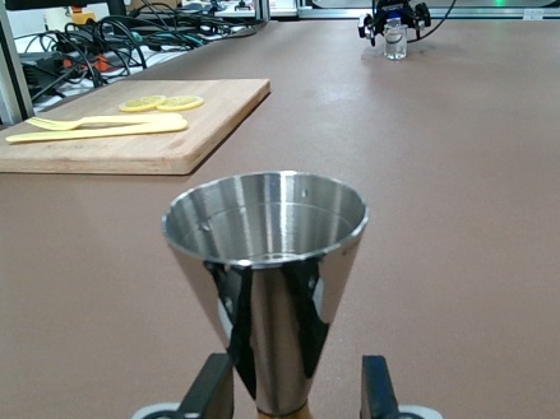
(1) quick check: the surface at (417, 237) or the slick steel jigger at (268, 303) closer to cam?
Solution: The slick steel jigger at (268, 303).
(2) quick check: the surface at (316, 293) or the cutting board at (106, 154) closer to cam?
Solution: The surface at (316, 293).
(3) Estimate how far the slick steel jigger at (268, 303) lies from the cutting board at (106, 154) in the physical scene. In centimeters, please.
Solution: 39.6 cm.
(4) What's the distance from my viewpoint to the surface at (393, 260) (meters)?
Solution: 0.300 m.
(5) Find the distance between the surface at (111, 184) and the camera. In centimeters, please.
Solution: 43.8 cm.
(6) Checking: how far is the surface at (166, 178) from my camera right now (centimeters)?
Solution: 44.3 cm.
